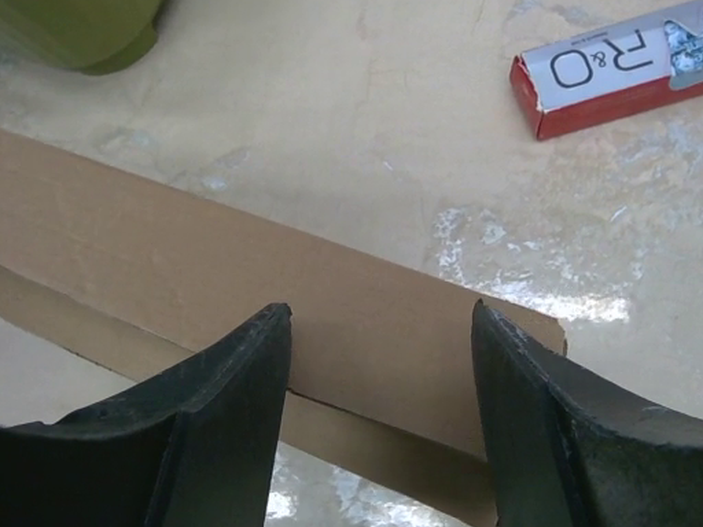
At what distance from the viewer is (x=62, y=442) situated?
4.7 cm

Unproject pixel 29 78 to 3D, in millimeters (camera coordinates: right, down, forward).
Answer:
(-264, -152, 452)

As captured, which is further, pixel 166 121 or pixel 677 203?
pixel 166 121

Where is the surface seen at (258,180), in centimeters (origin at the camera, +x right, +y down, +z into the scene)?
(-6.7, -6.1, 39.8)

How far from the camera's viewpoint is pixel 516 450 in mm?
100

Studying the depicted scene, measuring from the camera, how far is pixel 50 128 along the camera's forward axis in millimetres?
438

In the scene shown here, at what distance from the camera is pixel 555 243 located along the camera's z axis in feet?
1.16

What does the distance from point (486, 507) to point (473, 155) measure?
27.1 cm

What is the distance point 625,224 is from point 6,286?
1.114 feet

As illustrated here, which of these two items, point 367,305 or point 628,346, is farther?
point 628,346

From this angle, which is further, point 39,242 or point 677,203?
point 677,203

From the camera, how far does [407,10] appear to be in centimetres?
40.6

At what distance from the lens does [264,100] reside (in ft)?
1.35

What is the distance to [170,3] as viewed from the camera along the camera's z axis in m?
0.44

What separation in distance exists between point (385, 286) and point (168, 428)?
110mm

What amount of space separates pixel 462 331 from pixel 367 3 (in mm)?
337

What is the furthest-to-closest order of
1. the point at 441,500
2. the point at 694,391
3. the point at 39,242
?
the point at 694,391 > the point at 39,242 > the point at 441,500

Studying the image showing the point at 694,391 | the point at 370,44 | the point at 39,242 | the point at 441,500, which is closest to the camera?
the point at 441,500

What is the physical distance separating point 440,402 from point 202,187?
305mm

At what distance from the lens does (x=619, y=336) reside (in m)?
0.33

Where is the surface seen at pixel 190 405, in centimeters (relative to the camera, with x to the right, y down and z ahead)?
(-2.4, 2.1, 8.2)

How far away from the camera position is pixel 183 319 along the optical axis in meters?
0.17

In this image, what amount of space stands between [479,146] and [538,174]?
46 millimetres
